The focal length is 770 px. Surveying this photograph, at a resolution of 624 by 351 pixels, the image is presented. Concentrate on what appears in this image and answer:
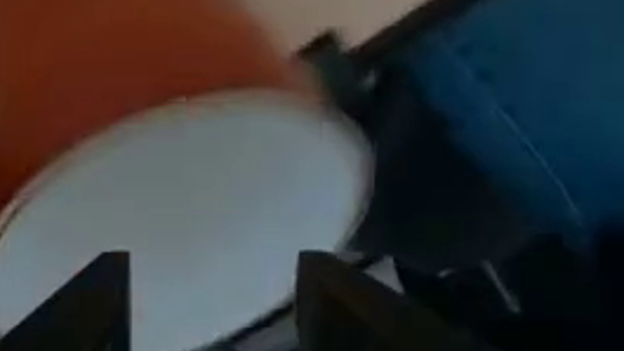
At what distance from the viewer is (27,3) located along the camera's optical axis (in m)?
0.169

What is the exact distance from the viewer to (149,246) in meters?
0.173

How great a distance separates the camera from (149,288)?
186 mm

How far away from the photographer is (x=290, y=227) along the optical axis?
19.3cm

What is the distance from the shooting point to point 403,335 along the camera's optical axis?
8.2 cm

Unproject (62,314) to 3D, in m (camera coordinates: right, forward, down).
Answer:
(-0.026, 0.078, 0.015)

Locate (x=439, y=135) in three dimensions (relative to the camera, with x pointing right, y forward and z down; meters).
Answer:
(0.110, 0.723, -0.036)

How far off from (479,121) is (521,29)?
9.8 centimetres

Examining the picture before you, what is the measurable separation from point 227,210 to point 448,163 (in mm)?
600

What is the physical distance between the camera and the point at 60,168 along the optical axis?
14.3cm

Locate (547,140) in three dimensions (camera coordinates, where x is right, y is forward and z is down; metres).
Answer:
(0.178, 0.642, -0.028)

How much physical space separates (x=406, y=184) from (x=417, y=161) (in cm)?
4.1

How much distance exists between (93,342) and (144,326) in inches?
4.99

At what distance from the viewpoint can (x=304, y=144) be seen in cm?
17.2

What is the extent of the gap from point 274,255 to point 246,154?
0.140 feet

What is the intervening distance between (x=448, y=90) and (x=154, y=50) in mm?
482

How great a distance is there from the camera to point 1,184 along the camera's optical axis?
0.146m

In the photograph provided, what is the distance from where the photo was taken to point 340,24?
0.328 metres
